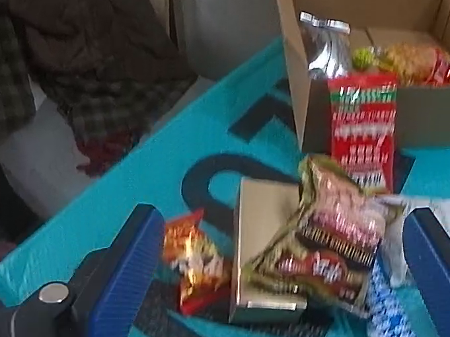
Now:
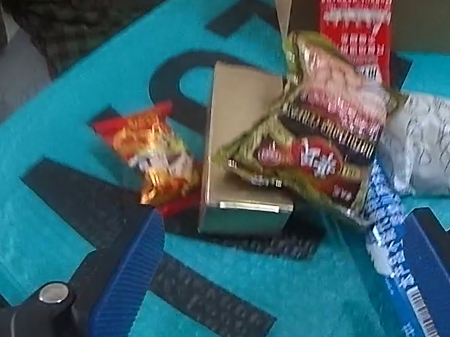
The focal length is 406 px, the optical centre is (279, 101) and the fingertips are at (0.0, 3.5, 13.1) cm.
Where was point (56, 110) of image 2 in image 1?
[101, 208]
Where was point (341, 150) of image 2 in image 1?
[346, 261]
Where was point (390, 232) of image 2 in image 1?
[386, 322]
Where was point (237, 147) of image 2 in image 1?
[261, 260]
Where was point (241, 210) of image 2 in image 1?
[265, 308]
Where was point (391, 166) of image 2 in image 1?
[389, 266]
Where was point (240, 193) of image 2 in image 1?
[264, 294]
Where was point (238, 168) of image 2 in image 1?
[263, 276]
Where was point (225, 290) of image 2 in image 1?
out of view
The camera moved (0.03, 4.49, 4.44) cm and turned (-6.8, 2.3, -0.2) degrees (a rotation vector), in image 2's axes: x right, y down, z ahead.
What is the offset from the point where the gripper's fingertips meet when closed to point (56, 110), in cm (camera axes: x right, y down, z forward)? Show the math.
In image 1: (101, 208)
Lens distortion: too large to triangulate
Depth by eye: about 25.5 cm
Right of the camera: about -15.7 cm
Down from the camera: about 0.6 cm
From the fingertips = (right, down, depth) - fingertips = (-15.7, 0.6, 25.5) - (0.0, 3.5, 13.1) = (-15.7, -2.9, 12.4) cm
Would the fingertips close on that exact spot? no
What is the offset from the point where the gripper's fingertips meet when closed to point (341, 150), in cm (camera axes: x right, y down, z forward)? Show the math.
In image 1: (346, 261)
Lens distortion: too large to triangulate
Depth by eye: about 19.9 cm
Right of the camera = (x - centre x) * depth / focal length = (341 - 279) * 19.9 / 406 = 3.0 cm
Down from the camera = (y - centre y) * depth / focal length = (150 - 101) * 19.9 / 406 = 2.4 cm
From the fingertips = (right, down, depth) - fingertips = (3.0, 2.4, 19.9) - (0.0, 3.5, 13.1) = (3.0, -1.1, 6.8) cm
Would the fingertips close on that exact spot? no
